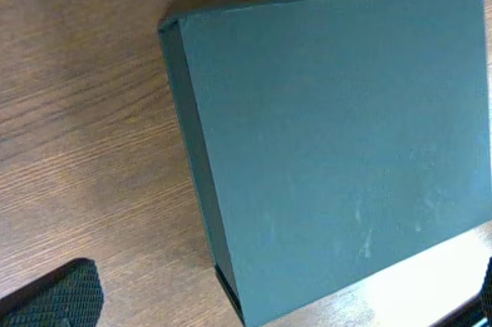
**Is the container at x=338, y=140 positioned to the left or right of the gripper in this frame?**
right

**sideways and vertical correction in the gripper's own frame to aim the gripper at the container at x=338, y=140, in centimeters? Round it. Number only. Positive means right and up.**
[3, -4]

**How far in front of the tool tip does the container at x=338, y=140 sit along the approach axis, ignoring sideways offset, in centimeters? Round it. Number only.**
14

